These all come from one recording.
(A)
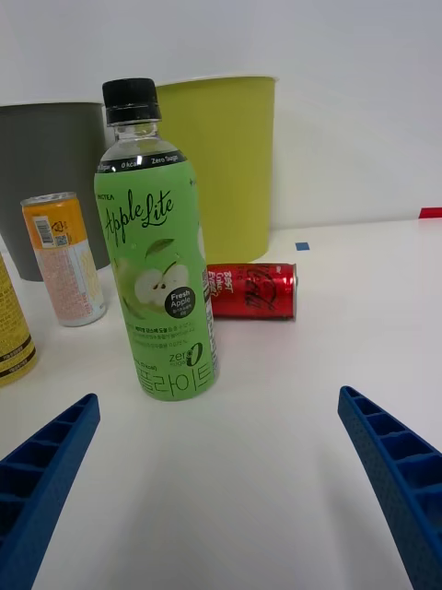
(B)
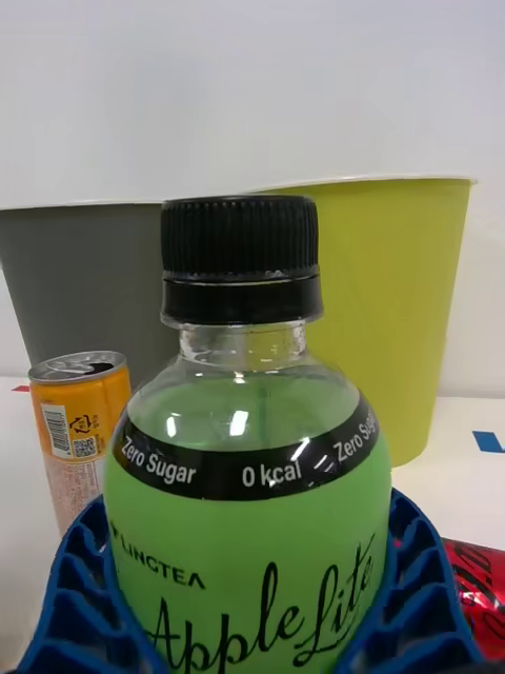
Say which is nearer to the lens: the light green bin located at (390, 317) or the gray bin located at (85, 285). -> the light green bin
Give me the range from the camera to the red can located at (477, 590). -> 17.5 cm
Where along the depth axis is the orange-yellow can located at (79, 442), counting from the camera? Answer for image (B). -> 21.6 cm
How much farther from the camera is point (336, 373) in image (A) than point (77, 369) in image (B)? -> 5.0 cm
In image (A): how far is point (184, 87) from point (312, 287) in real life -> 26.7 cm
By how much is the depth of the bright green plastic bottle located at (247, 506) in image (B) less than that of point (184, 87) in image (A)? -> 31.6 cm
